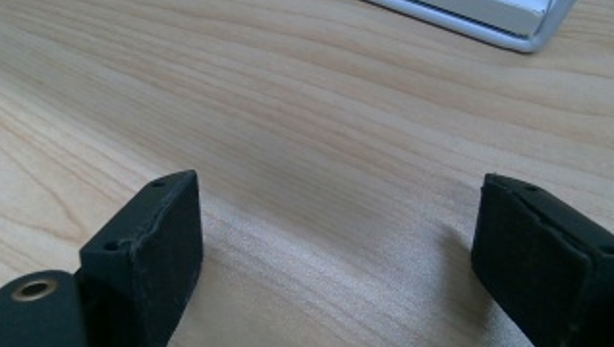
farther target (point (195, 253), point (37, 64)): point (37, 64)
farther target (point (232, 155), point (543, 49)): point (543, 49)
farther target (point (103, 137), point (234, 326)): point (103, 137)
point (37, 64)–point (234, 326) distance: 11 cm
